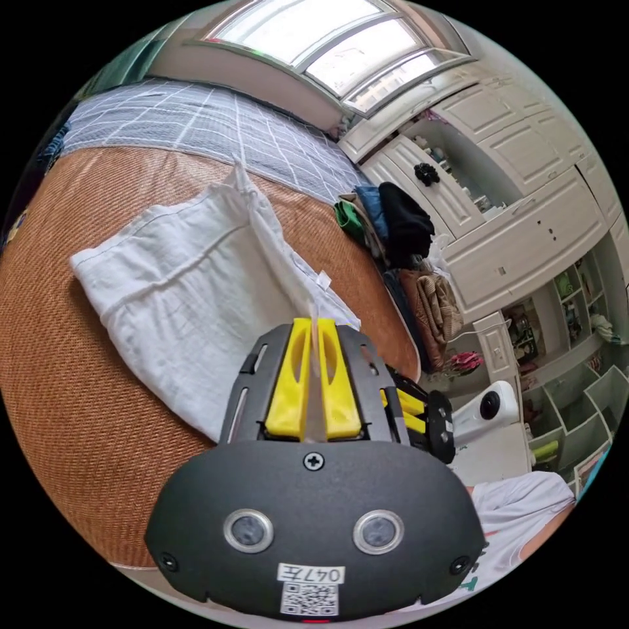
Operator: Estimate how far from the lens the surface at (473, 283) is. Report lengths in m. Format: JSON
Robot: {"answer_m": 1.918}
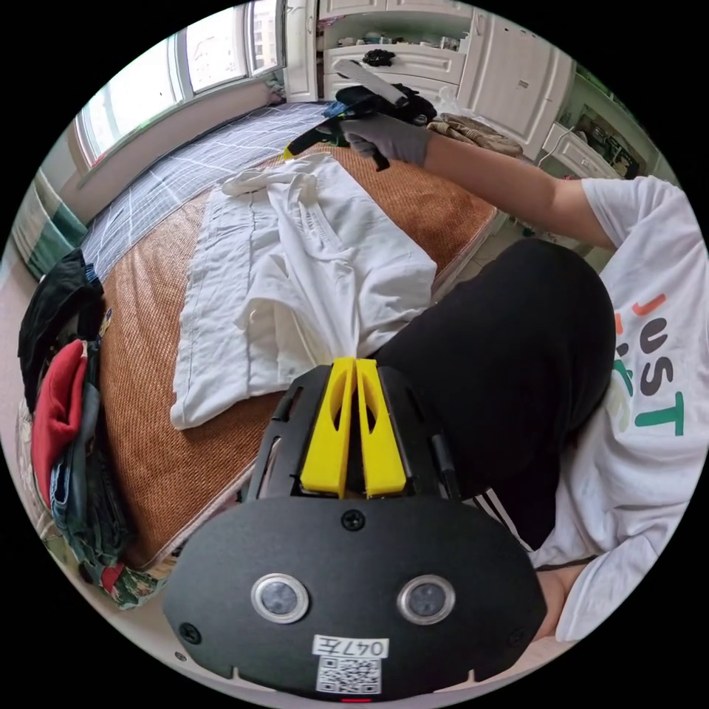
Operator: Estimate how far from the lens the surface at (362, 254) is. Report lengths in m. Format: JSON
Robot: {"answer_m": 0.670}
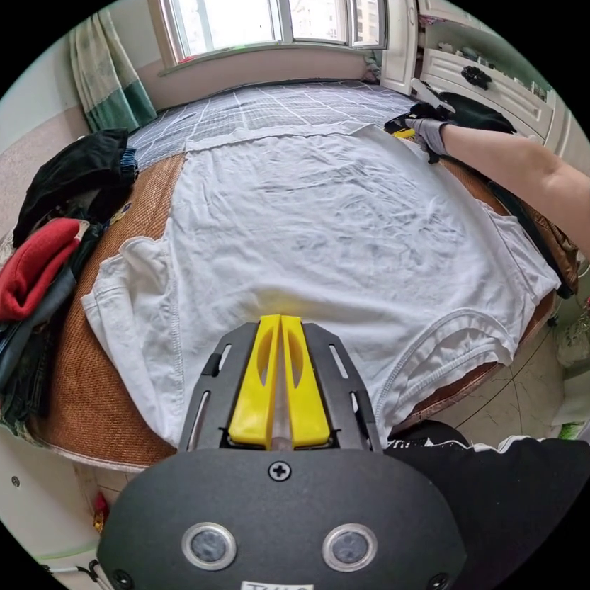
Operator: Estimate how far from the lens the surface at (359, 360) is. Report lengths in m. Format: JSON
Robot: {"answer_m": 0.396}
